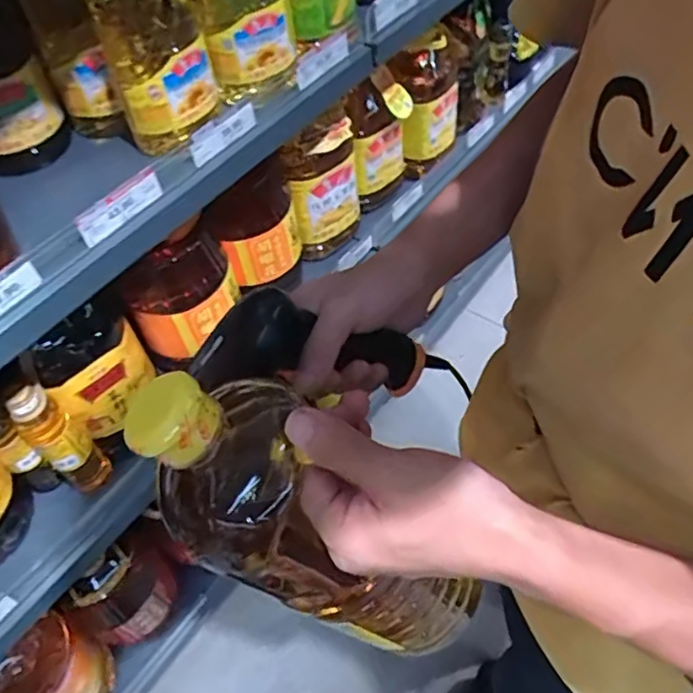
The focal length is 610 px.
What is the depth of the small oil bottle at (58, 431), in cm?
78.1
